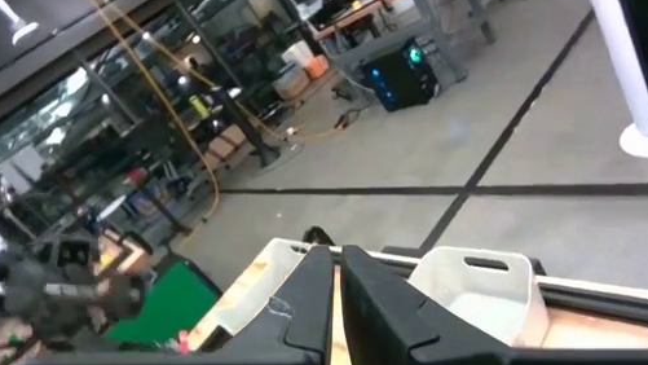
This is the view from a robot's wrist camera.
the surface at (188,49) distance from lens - 4.46 m
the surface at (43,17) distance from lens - 3.71 m
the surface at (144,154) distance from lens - 4.26 m
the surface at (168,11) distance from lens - 4.33 m
